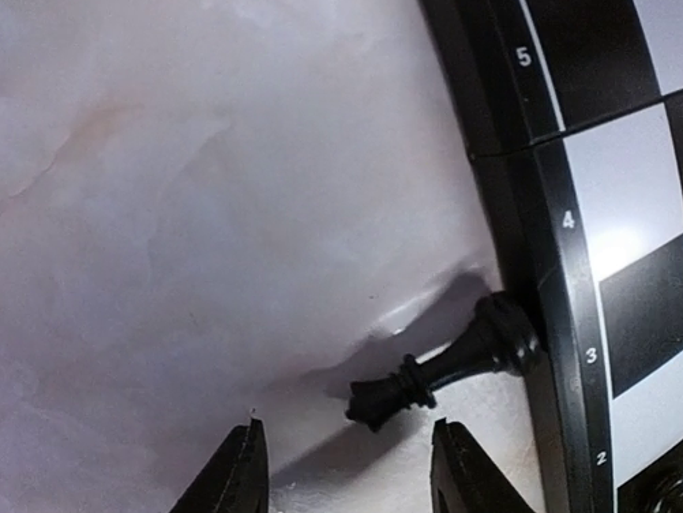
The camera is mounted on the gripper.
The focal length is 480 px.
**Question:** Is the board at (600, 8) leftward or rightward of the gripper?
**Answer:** Right

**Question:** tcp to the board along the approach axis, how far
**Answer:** 0.035m

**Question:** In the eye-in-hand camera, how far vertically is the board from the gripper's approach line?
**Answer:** 0.087m up

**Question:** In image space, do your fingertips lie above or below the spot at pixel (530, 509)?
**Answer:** Above

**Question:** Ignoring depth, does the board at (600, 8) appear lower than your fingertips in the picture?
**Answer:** No

